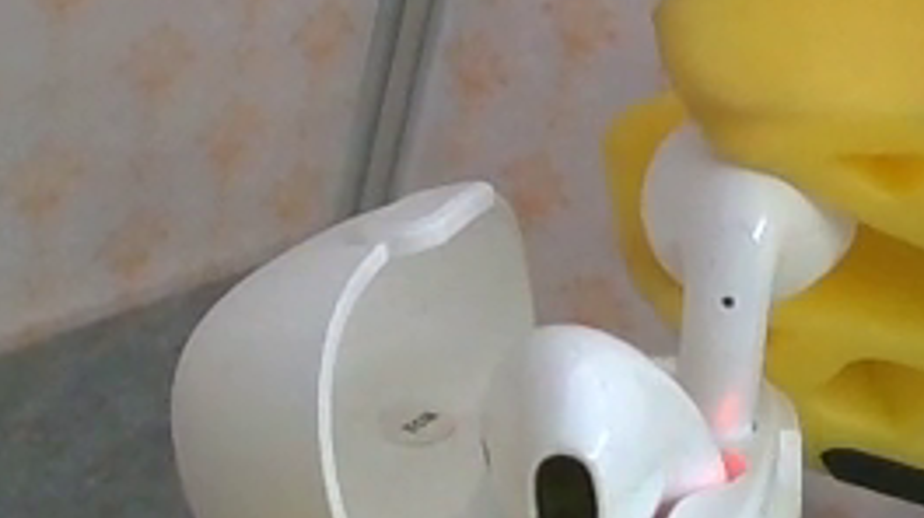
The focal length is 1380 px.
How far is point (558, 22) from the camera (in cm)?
92.8
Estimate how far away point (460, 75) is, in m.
0.98
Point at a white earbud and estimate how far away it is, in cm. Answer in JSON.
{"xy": [593, 442], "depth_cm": 7.3}
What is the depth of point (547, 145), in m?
0.96
